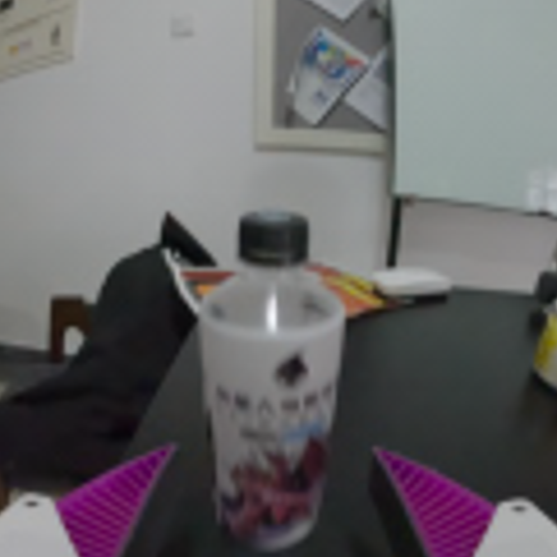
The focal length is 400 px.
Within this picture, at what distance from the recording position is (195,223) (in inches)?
55.92

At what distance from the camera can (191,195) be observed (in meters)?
1.39

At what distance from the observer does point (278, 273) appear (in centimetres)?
16.7

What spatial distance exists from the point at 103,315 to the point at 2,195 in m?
1.17

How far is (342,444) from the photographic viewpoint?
297mm

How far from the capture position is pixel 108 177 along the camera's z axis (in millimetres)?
1382

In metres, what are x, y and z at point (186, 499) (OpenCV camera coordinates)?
(-0.063, 0.149, 0.239)

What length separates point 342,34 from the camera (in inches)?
44.83

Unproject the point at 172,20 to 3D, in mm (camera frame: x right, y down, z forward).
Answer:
(-368, -914, 1167)

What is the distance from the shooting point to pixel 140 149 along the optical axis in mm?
1342

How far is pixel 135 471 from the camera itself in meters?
0.13

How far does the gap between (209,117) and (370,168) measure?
1.874ft

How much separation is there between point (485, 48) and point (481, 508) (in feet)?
3.45

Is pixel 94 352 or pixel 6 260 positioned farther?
pixel 6 260

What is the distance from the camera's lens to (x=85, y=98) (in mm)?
1278

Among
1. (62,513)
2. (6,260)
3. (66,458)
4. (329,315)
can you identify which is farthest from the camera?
(6,260)

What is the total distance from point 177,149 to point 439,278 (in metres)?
1.05

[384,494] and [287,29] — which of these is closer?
[384,494]

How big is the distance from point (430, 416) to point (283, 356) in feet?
0.77

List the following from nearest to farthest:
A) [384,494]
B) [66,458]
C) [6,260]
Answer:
1. [384,494]
2. [66,458]
3. [6,260]

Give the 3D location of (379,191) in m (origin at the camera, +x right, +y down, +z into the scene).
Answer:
(0.343, -0.300, 1.319)

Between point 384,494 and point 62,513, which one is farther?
point 384,494

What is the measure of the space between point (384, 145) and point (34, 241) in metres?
1.43
